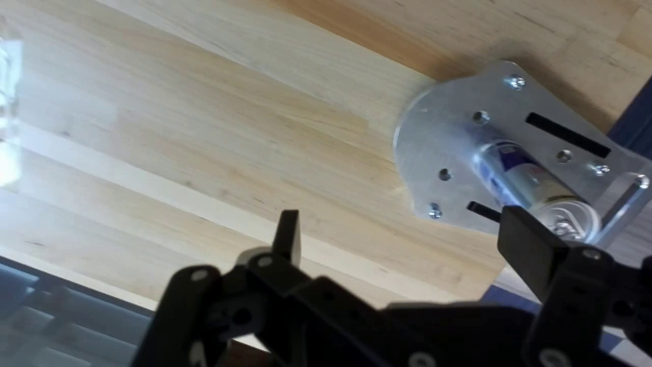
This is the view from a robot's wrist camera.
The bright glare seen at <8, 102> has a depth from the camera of 17.2 inches.
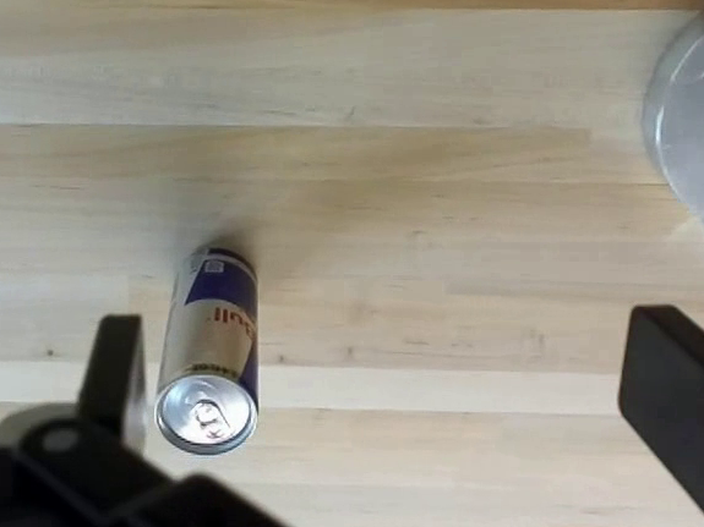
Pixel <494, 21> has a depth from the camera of 19.6 inches.
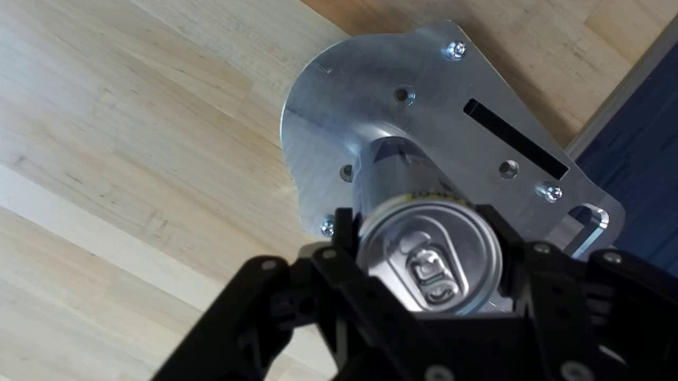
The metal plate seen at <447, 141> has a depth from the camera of 11.4 inches.
